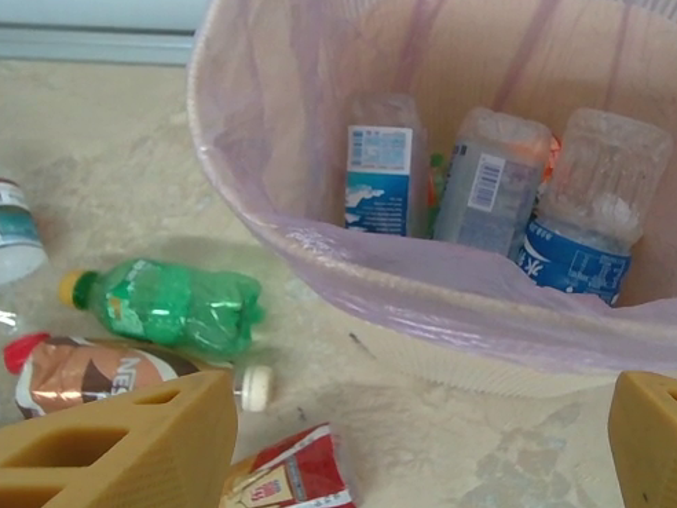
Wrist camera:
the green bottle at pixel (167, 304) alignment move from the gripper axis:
19 centimeters to the left and 17 centimeters down
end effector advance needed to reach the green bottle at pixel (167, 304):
25 centimeters
